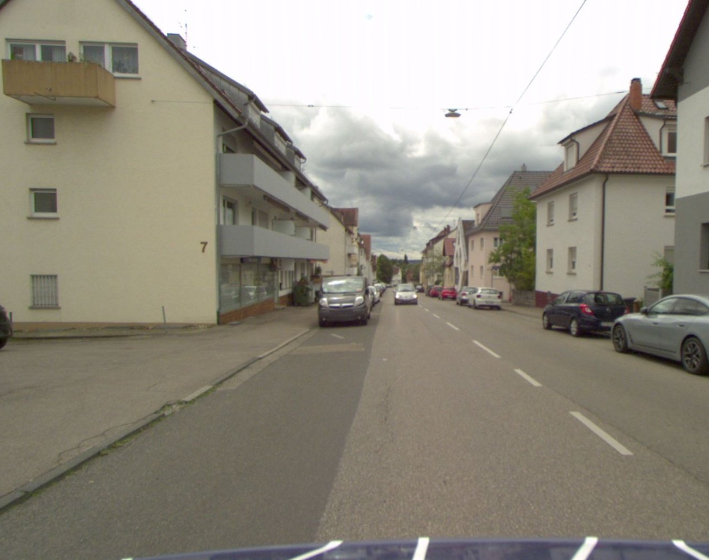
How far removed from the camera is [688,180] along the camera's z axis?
14802mm

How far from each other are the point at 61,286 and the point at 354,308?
1082cm

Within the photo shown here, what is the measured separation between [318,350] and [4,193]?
47.0 ft

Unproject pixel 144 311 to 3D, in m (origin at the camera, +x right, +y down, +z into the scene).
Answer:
(-7.63, 1.22, 19.94)

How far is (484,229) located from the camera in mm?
49079

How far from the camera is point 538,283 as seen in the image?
3184 centimetres

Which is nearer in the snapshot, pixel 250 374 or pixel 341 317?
pixel 250 374

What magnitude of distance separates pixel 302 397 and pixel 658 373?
264 inches

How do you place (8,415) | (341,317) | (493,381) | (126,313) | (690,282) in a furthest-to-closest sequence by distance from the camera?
1. (126,313)
2. (341,317)
3. (690,282)
4. (493,381)
5. (8,415)

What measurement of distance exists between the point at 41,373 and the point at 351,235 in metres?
56.4

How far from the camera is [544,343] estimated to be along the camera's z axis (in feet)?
43.2

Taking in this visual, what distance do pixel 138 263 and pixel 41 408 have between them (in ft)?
43.8

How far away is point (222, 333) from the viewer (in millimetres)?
17964

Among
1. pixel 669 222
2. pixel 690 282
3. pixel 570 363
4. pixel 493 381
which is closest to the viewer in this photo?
pixel 493 381

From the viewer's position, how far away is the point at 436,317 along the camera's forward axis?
23.3m

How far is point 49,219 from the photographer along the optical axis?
20.1 m

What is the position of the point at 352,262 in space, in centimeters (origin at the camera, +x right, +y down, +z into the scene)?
(31, -234, 6815)

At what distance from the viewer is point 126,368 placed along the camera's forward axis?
10756 millimetres

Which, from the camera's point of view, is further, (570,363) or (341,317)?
(341,317)

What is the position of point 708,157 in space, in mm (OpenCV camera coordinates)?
(10888, -3744, 13852)

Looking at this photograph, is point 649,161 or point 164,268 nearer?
point 164,268

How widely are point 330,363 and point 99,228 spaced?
13097 millimetres

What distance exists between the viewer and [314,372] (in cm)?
997
